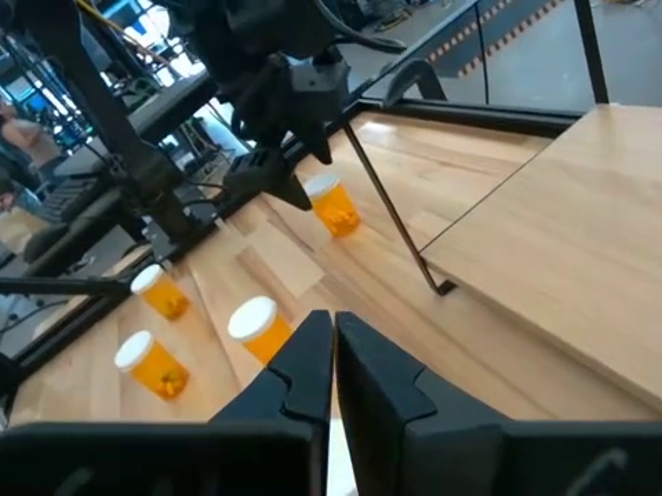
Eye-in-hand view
Figure out the depth difference between the surface at column 0, row 84 and the closer surface at column 240, row 108 Answer: 3278 millimetres
Tell me if the surface at column 528, row 252 is farther away than the surface at column 599, row 323. Yes or no? Answer: Yes
Tell me the distance from the viewpoint to the surface at column 86, row 171. Answer: 1147 millimetres
what is distance between the surface at column 528, row 252 and the surface at column 599, row 323 Answer: 70 millimetres
Which one is more in the foreground, the surface at column 145, row 327 or the surface at column 573, row 40? Answer: The surface at column 145, row 327
Length of the straight line joining the surface at column 0, row 84 and the surface at column 145, row 327? Answer: 4358 millimetres
